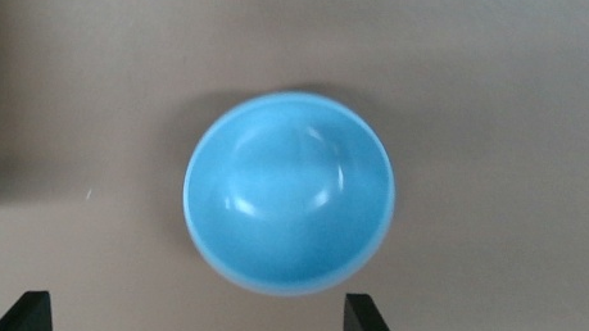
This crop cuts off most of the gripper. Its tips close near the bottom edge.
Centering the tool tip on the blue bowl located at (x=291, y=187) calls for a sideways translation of 2.1 inches right.
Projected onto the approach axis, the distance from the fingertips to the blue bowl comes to 7.3 inches.
